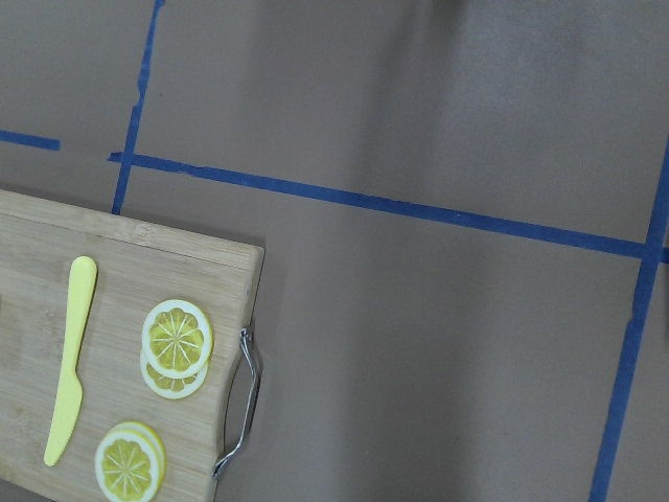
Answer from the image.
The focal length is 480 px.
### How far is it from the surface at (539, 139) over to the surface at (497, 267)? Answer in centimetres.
approximately 9.1 cm

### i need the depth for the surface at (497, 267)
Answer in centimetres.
approximately 33.3 cm

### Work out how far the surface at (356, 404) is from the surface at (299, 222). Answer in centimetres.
approximately 14.2 cm

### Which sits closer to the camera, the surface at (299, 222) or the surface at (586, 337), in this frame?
the surface at (586, 337)

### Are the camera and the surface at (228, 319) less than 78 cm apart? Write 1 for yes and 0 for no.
1

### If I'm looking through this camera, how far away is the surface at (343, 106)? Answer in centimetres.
approximately 36.4 cm

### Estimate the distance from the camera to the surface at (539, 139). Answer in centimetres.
approximately 32.9 cm

